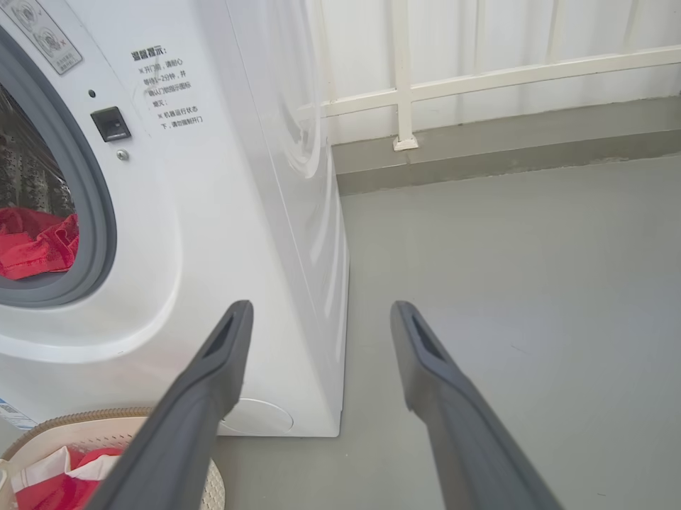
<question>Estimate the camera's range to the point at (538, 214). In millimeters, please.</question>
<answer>768mm</answer>
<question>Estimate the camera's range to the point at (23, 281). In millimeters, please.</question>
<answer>355mm</answer>
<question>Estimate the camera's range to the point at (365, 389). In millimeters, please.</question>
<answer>516mm</answer>
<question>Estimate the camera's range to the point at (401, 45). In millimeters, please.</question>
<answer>822mm</answer>
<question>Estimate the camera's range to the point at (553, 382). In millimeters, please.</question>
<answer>481mm</answer>
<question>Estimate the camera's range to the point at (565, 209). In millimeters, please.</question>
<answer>767mm</answer>
